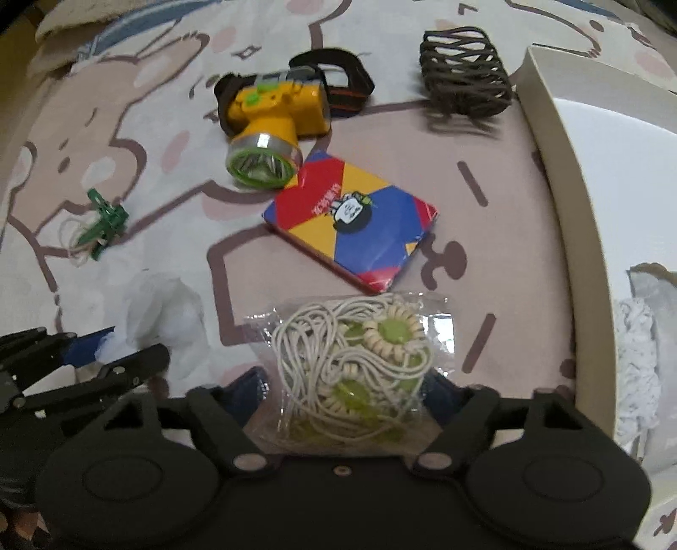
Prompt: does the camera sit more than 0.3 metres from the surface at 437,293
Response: No

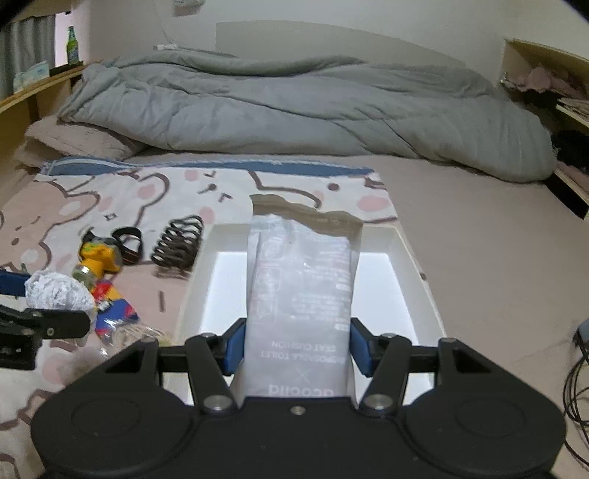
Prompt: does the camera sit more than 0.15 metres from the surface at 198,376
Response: No

